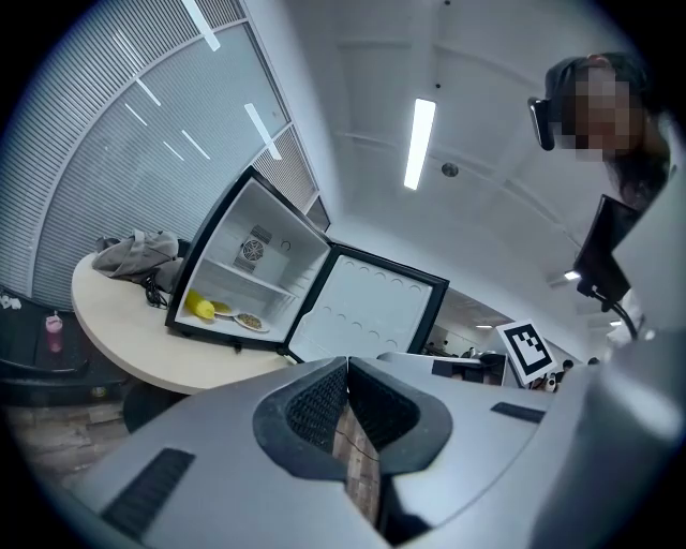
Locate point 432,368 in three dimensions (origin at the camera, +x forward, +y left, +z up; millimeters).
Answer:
(118, -76, -80)

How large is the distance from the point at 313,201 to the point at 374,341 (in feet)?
7.461

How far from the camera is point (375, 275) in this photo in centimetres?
52.4

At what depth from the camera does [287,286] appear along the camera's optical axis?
65.7cm

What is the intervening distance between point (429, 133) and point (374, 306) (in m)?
1.854

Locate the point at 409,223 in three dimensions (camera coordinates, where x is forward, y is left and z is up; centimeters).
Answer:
(299.3, -129.6, 102.6)

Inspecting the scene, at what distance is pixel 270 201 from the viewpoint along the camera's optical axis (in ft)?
1.385

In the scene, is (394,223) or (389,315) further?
(394,223)

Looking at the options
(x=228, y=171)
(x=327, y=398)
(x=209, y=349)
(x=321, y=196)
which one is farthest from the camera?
(x=321, y=196)

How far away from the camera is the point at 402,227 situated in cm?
301.0

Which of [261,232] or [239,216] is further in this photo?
[261,232]

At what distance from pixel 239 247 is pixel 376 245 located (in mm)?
2745

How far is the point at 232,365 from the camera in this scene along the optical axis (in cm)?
34.7

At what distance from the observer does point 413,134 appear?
51.56 inches

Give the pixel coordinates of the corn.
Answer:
(199, 306)

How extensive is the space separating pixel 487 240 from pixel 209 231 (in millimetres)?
3951

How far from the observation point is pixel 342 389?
0.093 m

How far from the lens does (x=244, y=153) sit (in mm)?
1072
